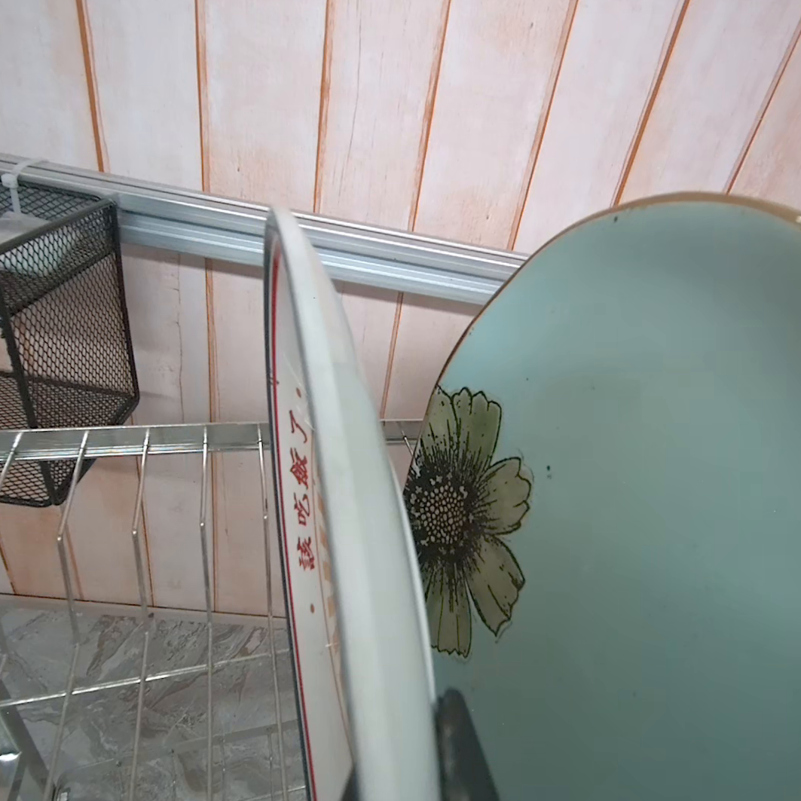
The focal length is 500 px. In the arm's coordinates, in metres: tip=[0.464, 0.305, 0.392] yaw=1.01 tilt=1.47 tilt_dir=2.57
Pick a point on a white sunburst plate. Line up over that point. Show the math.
White sunburst plate: pixel (352, 499)
Going straight down, the gripper lands: below the picture
Offset right in the picture ≈ -0.014 m
Offset up in the picture ≈ 0.000 m
Picture right, in the arm's axes = (cos(yaw), sin(yaw)) = (cos(1.01), sin(1.01)) = (0.532, 0.847)
Picture up, in the arm's axes = (-sin(yaw), cos(yaw)) = (-0.847, 0.532)
Move = offset right × picture right + offset up × picture up = -0.014 × (0.532, 0.847) + 0.000 × (-0.847, 0.532) = (-0.007, -0.012) m
Target = tip + move = (0.464, 0.305) + (-0.007, -0.012) = (0.457, 0.293) m
Distance to move = √((-0.007)² + (-0.012)²) = 0.014 m
Lined up to begin with (within 0.02 m)? 0.014 < 0.02, so yes
